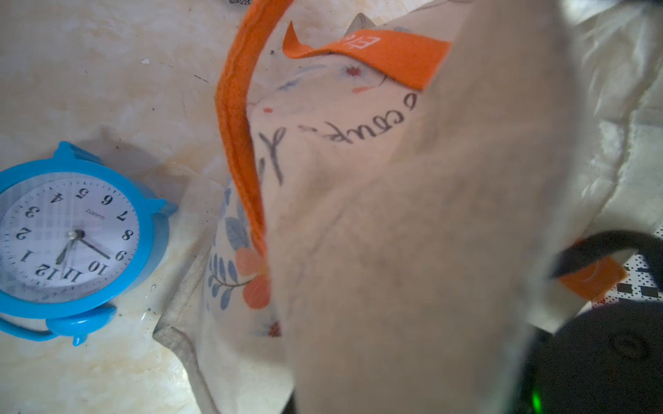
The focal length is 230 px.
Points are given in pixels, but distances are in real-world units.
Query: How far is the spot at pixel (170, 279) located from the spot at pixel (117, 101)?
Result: Estimated: 16 centimeters.
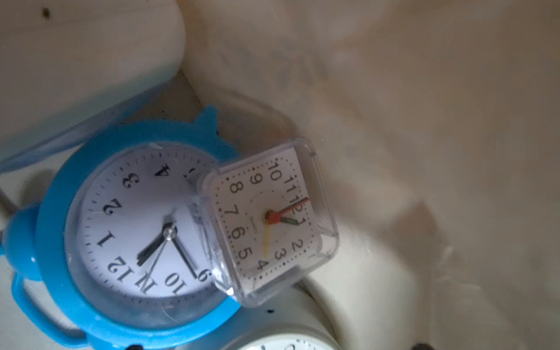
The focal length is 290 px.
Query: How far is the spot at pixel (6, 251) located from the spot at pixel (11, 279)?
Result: Estimated: 4 centimeters.
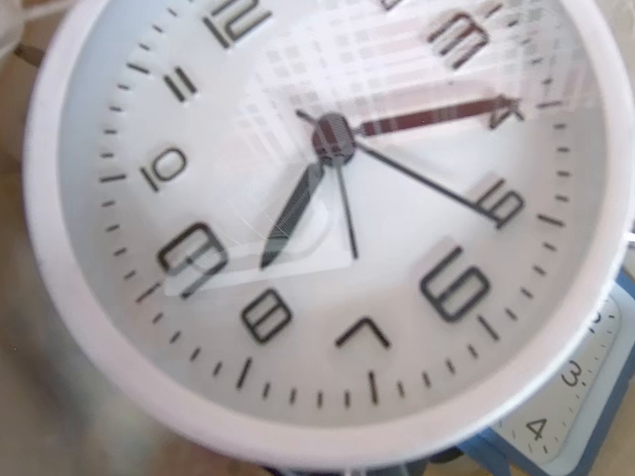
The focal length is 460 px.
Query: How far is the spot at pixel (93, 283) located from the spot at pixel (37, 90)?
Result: Estimated: 3 centimeters.
